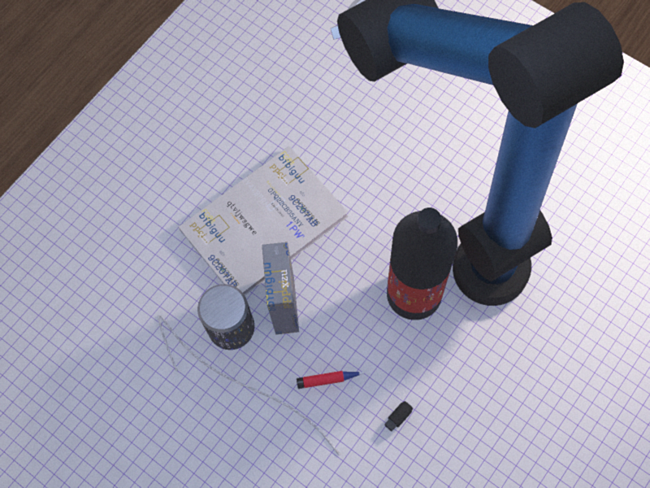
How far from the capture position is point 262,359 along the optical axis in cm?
143.1

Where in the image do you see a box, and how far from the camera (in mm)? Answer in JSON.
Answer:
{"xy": [280, 288], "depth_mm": 1303}

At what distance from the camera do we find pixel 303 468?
1.37 meters

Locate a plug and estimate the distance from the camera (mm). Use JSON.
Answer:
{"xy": [399, 416], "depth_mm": 1373}

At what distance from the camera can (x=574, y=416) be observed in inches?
54.56

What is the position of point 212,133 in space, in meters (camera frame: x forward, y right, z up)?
(1.573, -0.192, 0.187)

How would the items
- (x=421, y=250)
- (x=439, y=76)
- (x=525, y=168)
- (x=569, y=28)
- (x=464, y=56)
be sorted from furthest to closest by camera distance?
1. (x=439, y=76)
2. (x=421, y=250)
3. (x=525, y=168)
4. (x=464, y=56)
5. (x=569, y=28)

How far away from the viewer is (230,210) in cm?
150.1

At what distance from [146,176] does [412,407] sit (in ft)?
1.91

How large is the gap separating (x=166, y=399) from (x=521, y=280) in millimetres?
576

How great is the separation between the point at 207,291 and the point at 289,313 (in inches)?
4.94

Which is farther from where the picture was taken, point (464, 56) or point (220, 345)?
point (220, 345)

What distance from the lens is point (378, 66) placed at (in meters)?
1.10

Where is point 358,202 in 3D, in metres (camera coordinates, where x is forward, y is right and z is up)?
(1.520, 0.055, 0.068)

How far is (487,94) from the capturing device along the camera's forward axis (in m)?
1.58

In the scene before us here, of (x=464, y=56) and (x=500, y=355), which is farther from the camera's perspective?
(x=500, y=355)

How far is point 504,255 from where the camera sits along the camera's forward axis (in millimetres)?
1288

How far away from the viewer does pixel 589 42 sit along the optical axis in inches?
35.49

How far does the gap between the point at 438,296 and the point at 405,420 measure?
19.2cm
